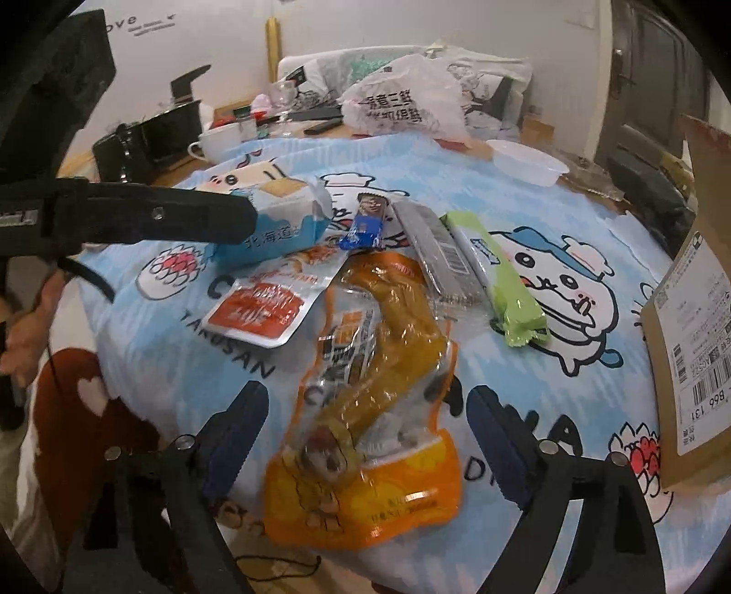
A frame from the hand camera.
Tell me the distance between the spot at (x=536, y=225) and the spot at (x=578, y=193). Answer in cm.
roughly 22.6 cm

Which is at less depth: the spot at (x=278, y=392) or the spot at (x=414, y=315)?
the spot at (x=278, y=392)

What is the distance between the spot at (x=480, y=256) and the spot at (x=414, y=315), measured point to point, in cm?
roughly 7.5 cm

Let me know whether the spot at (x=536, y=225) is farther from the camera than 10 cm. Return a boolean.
true

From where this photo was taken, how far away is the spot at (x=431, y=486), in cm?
roughly 9.9 cm

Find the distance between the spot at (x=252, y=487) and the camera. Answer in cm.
roughly 9.8 cm

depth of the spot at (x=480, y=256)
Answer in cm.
roughly 18.4 cm

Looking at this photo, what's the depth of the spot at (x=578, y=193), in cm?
roughly 33.8 cm

